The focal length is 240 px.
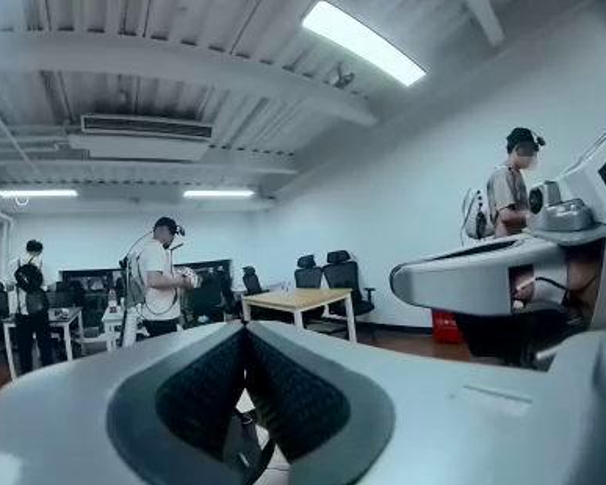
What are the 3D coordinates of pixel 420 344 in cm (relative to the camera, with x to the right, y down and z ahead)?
(134.8, 116.3, 261.0)

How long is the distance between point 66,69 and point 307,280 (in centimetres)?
360.5

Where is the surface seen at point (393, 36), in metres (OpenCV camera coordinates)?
(0.991, -1.892, 1.766)

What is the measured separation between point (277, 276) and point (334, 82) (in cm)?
413.3

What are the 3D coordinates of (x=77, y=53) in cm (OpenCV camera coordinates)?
(-151.0, -130.5, 82.4)

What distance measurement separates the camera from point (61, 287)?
2889 mm

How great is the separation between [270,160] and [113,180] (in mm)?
3018

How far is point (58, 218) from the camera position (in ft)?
9.42

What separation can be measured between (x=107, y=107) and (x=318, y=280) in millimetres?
3442

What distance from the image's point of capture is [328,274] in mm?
3529

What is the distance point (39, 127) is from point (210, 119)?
2085 millimetres

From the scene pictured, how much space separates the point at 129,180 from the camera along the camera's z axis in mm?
3536

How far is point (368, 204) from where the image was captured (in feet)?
10.96

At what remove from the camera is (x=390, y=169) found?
2.99 m

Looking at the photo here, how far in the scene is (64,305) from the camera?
2813mm

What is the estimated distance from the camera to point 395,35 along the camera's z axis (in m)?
1.75

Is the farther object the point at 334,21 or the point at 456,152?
the point at 456,152

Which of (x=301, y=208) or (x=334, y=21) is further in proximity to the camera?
(x=301, y=208)

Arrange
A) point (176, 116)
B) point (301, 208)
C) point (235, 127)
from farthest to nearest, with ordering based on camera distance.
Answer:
point (301, 208)
point (235, 127)
point (176, 116)

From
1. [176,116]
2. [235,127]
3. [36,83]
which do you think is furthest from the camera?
[235,127]

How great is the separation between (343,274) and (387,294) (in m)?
0.66

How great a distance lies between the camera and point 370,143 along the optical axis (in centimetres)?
312.8

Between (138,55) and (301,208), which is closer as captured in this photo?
(138,55)
